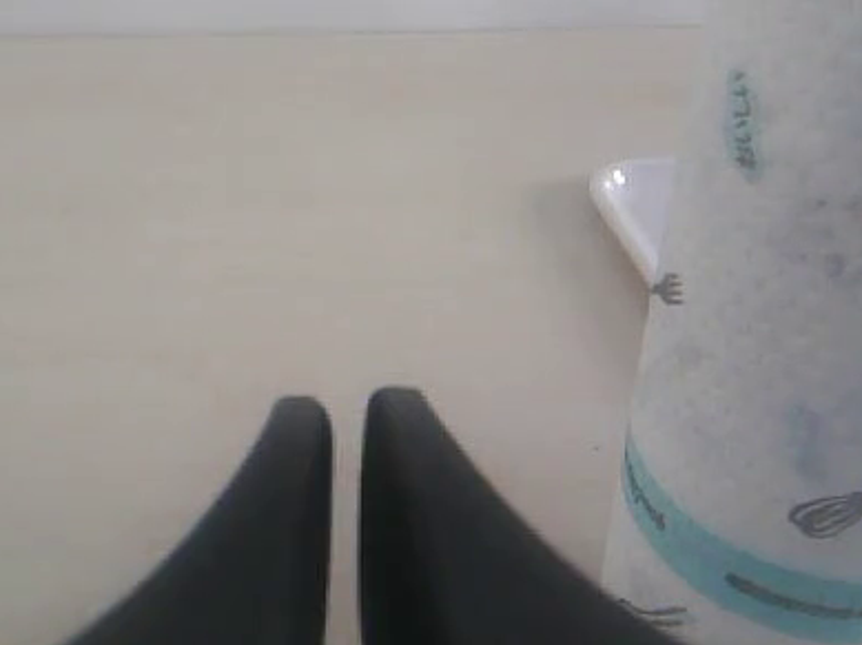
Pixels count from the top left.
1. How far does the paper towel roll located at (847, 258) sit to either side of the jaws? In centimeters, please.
8.8 centimeters to the right
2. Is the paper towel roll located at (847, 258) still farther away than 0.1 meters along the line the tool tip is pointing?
Nope
